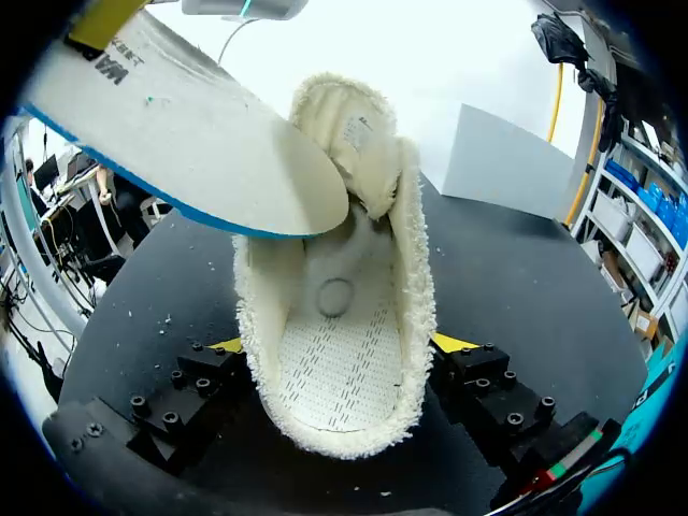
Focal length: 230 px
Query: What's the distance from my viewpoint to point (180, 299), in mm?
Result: ~133 mm
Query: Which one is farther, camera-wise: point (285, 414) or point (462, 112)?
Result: point (462, 112)
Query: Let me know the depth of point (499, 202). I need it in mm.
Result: ~304 mm
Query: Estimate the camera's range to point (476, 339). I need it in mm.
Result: ~126 mm
